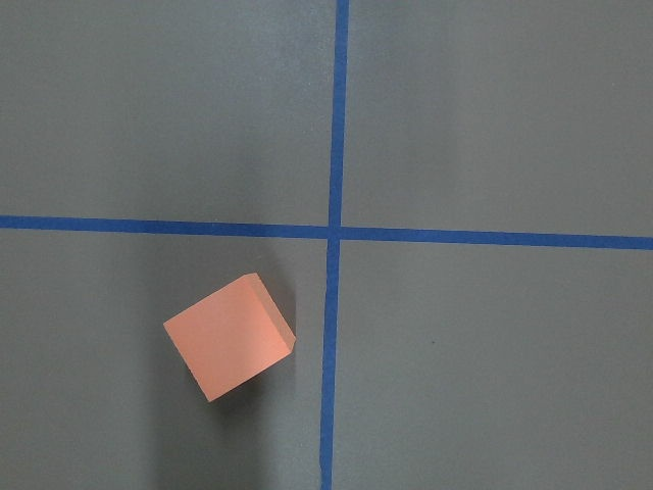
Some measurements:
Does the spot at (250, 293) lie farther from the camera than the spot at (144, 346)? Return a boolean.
false
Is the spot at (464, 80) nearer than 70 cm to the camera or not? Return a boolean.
true
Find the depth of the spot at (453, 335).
37.0 cm, roughly.
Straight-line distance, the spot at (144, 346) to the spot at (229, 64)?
Roughly 23.1 cm.
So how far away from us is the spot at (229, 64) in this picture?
37.3 cm.
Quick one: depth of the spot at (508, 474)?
Roughly 36.8 cm from the viewpoint.
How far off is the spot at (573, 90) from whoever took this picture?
Somewhere near 37.6 cm.
